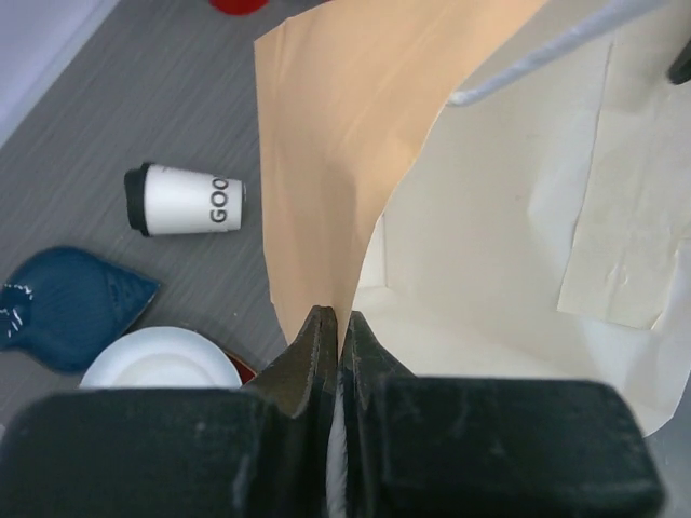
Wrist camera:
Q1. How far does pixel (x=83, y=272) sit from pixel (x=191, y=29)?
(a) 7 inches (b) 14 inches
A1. b

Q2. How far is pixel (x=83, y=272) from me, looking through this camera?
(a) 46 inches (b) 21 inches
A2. b

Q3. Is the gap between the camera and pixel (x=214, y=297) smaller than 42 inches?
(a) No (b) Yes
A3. b

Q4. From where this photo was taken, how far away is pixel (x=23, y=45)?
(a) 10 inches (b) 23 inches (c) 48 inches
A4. b

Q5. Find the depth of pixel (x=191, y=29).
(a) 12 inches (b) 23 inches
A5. b

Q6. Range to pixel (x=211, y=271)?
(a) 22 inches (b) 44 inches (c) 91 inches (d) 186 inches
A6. a

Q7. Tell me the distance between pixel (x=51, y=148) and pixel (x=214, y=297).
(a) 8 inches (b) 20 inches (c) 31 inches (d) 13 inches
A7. d

